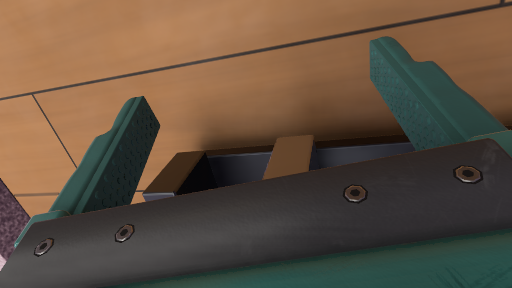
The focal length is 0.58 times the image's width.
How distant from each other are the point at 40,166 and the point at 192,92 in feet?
0.735

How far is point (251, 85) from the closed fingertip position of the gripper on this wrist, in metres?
0.078

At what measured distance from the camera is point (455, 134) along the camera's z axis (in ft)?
0.268

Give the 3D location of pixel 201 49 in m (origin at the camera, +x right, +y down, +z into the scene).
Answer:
(-0.040, -0.070, 0.222)

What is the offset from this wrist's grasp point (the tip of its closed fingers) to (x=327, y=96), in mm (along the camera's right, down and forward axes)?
(52, -6, 67)

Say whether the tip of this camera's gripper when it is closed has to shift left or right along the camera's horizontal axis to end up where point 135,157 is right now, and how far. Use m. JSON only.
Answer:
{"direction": "left", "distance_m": 0.053}

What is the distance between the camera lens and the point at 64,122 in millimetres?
294

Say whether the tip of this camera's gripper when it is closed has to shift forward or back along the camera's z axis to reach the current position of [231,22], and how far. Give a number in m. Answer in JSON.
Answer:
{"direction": "forward", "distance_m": 0.057}

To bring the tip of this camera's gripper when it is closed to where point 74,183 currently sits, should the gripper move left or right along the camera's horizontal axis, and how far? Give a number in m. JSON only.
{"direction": "left", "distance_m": 0.065}

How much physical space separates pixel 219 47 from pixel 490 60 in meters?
0.173

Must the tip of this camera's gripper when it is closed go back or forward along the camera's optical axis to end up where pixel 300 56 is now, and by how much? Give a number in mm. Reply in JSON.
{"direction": "forward", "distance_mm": 57}

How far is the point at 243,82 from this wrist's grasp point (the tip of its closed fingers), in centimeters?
8.0

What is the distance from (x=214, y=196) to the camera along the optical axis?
0.068 m

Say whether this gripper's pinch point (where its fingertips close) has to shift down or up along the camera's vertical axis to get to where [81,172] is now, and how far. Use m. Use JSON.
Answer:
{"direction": "down", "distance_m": 0.039}

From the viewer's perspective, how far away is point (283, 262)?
5.3 centimetres

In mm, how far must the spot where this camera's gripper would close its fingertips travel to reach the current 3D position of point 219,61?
85

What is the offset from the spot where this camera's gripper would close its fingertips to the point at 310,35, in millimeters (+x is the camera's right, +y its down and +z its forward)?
(37, -43, 49)

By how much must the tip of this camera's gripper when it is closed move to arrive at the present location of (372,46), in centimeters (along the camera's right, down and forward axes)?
(5.2, -1.4, -1.8)

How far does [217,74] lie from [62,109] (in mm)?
166

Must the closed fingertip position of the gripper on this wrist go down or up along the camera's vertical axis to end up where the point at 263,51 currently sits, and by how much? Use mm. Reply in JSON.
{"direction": "up", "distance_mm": 37}
